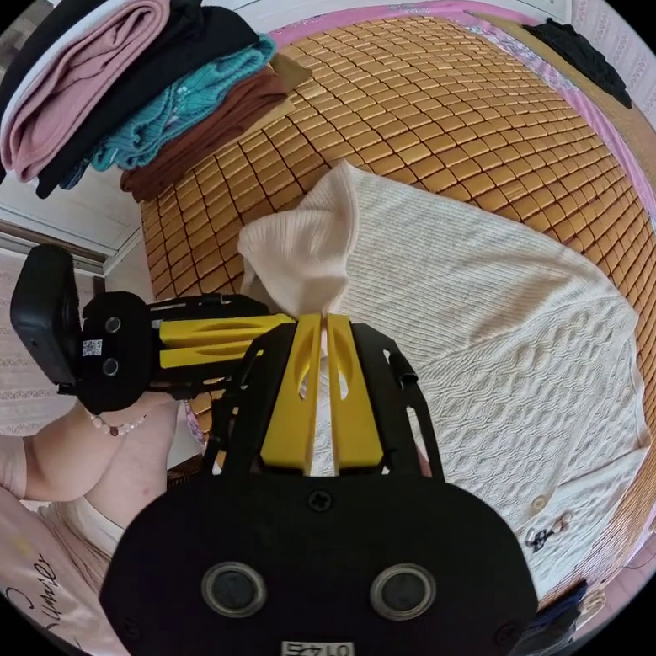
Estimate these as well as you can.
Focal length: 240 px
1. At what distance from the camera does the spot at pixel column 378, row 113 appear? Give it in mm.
243 mm or so.
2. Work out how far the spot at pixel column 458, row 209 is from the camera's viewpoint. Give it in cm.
The depth is 21.4 cm.
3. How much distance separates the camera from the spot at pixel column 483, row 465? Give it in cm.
Somewhere near 18.3 cm.
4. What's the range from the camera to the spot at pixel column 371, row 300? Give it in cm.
Close to 22.0 cm.
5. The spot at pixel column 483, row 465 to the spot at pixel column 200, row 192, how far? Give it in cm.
Roughly 47.4 cm.
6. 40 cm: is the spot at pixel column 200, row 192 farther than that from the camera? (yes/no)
No
